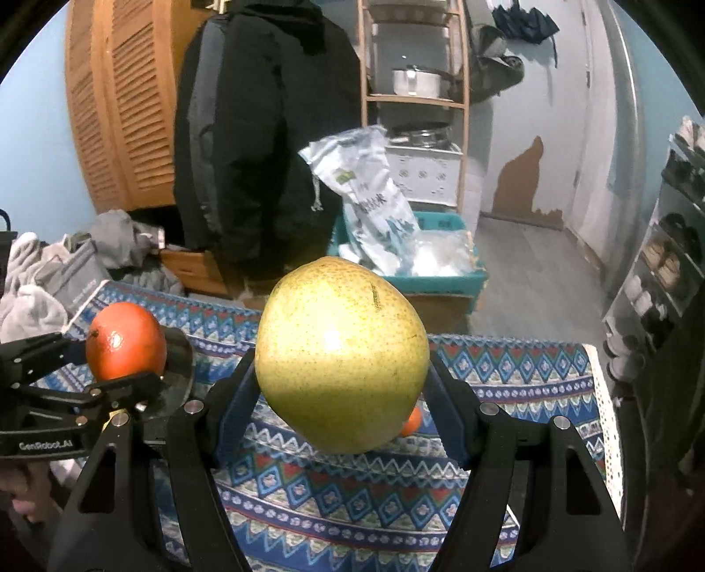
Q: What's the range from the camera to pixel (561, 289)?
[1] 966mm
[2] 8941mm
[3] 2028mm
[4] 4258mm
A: [1] 966mm
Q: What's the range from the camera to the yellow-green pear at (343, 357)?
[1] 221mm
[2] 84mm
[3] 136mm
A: [2] 84mm
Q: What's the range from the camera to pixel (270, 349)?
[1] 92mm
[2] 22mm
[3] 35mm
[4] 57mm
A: [1] 92mm
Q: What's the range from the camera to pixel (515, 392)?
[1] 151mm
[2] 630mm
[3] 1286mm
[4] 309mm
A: [4] 309mm
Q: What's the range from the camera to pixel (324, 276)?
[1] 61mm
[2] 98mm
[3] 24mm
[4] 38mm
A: [2] 98mm
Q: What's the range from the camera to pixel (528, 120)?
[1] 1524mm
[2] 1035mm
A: [2] 1035mm
